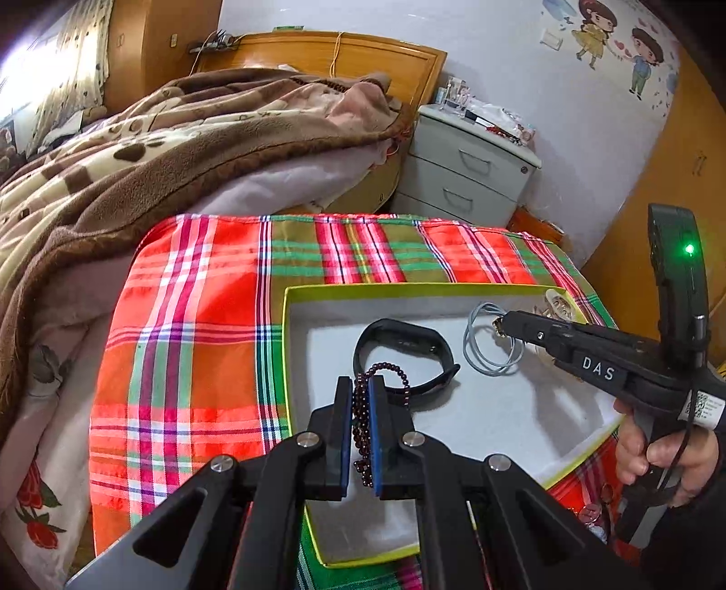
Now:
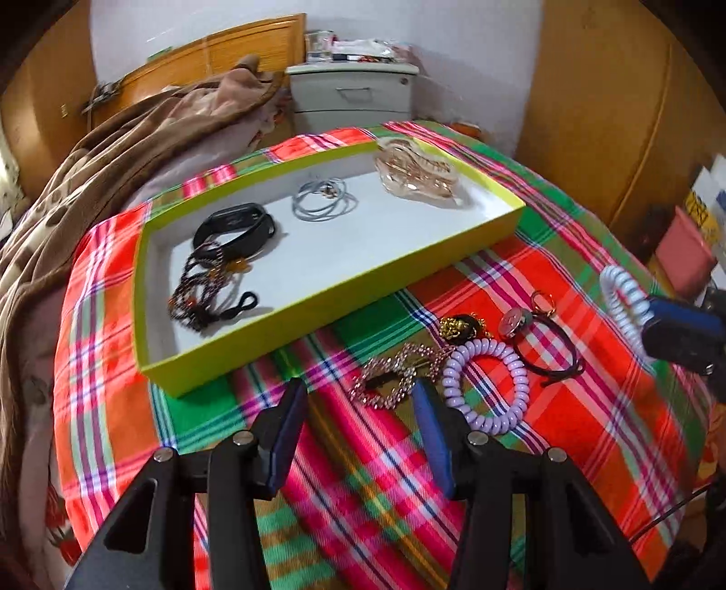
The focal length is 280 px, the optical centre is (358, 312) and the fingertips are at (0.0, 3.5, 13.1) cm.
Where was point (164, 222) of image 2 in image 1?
[310, 296]
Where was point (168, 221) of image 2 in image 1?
[316, 297]
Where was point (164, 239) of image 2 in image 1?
[302, 312]
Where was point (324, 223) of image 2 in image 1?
[493, 382]
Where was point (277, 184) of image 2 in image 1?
[450, 303]
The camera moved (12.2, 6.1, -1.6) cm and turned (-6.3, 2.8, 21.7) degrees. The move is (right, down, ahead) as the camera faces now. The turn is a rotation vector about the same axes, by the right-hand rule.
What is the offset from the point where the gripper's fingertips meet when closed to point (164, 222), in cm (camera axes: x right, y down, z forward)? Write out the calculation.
Match in image 1: (310, 296)
Lens distortion: too large to triangulate
Depth: about 18.4 cm
Right of the camera: about -16.4 cm
Down from the camera: about -7.5 cm
Offset = (right, down, depth) - fingertips = (-16.4, -7.5, 18.4) - (0.0, 3.5, 13.1) = (-16.4, -11.0, 5.3) cm
Between the fingers? no
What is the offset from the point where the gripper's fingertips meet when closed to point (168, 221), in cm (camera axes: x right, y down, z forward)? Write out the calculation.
Match in image 1: (316, 297)
Lens distortion: too large to triangulate
Depth: about 18.6 cm
Right of the camera: about -16.1 cm
Down from the camera: about -7.6 cm
Offset = (right, down, depth) - fingertips = (-16.1, -7.6, 18.6) - (0.0, 3.5, 13.1) = (-16.1, -11.1, 5.5) cm
Between the fingers? no
